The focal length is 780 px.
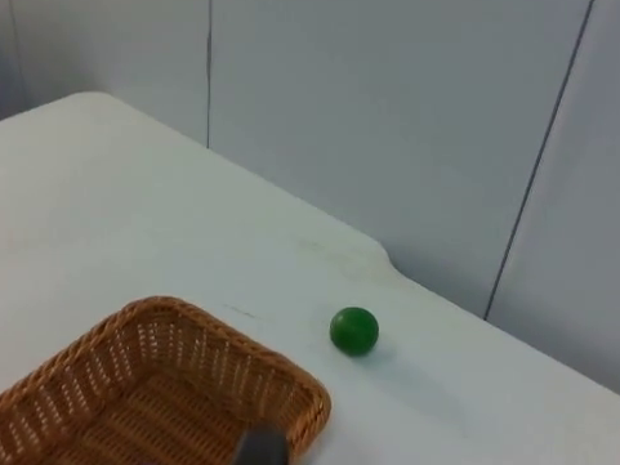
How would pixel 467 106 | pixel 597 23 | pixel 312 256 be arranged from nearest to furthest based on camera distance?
pixel 597 23
pixel 467 106
pixel 312 256

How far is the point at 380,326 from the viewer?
75.5 centimetres

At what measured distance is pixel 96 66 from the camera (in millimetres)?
1076

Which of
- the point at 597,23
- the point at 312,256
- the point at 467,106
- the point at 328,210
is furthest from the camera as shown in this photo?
the point at 328,210

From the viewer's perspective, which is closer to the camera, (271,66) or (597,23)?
(597,23)

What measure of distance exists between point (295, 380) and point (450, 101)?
1.006ft

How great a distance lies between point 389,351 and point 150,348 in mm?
222

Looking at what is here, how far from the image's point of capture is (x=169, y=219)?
2.821 feet

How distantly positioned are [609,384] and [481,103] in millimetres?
296

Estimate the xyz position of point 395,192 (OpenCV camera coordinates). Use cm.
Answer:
(8.9, -4.2, 83.0)

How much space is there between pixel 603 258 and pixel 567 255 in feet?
0.106

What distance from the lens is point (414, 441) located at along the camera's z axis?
644 millimetres

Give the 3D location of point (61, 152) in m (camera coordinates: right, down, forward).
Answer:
(-0.300, -0.097, 0.946)

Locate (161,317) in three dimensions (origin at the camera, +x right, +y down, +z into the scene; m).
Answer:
(-0.125, 0.072, 0.654)

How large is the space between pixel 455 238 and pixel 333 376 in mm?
209

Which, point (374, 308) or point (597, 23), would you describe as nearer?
point (597, 23)

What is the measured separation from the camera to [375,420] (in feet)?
2.156

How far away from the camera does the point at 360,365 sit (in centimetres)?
70.9

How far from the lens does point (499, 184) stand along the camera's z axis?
2.445 ft

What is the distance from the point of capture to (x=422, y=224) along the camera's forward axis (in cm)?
82.6

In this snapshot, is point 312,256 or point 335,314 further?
point 312,256

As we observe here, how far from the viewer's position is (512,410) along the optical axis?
2.249ft

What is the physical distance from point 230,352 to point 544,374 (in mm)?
297
